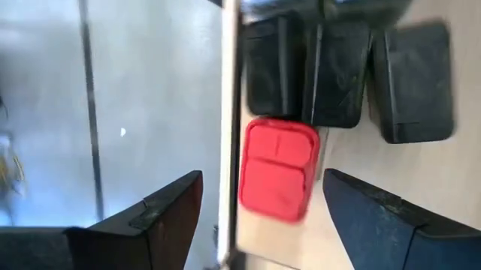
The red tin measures 1.7in across.
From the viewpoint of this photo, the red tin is 5.6in away.
